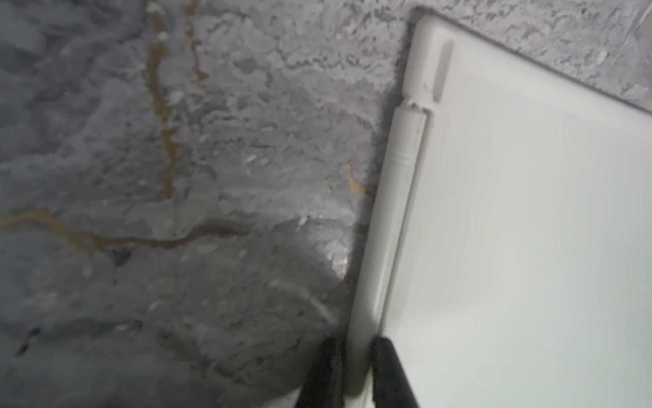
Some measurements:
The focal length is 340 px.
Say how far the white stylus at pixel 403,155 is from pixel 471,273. 1.8 inches
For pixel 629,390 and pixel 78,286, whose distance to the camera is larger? pixel 629,390
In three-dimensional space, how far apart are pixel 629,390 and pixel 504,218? 5.7 inches
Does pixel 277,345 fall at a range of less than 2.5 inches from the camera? nope
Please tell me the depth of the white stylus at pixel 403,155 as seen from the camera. 3.2 inches
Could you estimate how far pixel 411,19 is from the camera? 2.9 inches
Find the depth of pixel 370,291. 3.5 inches
